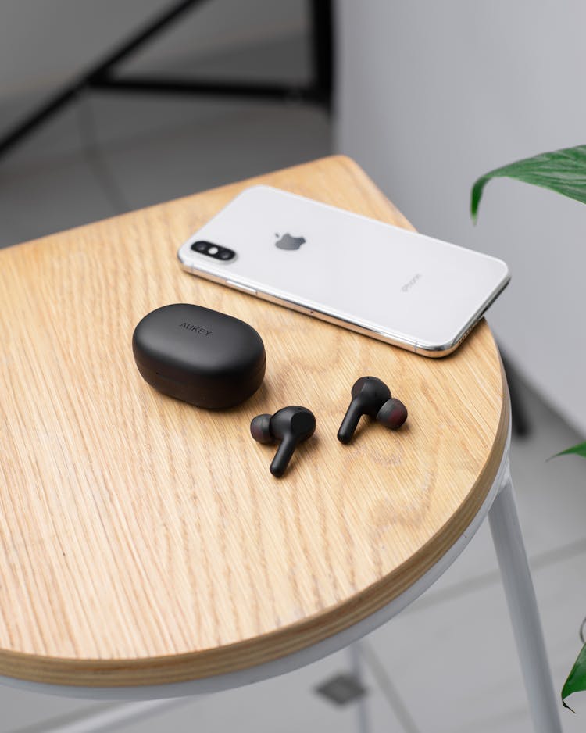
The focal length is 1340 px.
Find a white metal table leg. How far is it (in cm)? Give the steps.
Position in the image: (523, 609)
Endpoints: (507, 470), (549, 731)
Span in pixels = √((549 − 507)² + (731 − 470)²) = 264 px
True span ≈ 12.4 cm
Depth = focal length × true span / span in pixels = 1340 × 12.4 / 264 = 62.9 cm
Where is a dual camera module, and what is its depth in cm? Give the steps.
Position in the image: (213, 251)
Endpoints: (191, 244), (234, 256)
Span in pixels = √((234 − 191)² + (256 − 244)²) = 45 px
True span ≈ 2.1 cm
Depth = focal length × true span / span in pixels = 1340 × 2.1 / 45 = 62.5 cm
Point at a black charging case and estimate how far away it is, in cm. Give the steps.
Position in the image: (199, 355)
Endpoints: (132, 336), (263, 375)
Span in pixels = √((263 − 132)² + (375 − 336)²) = 137 px
True span ≈ 5.8 cm
Depth = focal length × true span / span in pixels = 1340 × 5.8 / 137 = 56.7 cm
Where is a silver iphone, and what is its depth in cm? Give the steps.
Position in the image: (346, 268)
Endpoints: (198, 230), (487, 305)
Span in pixels = √((487 − 198)² + (305 − 230)²) = 299 px
True span ≈ 14.1 cm
Depth = focal length × true span / span in pixels = 1340 × 14.1 / 299 = 63.2 cm
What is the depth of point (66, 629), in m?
0.503
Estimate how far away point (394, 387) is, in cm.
57.8
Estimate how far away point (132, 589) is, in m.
0.514
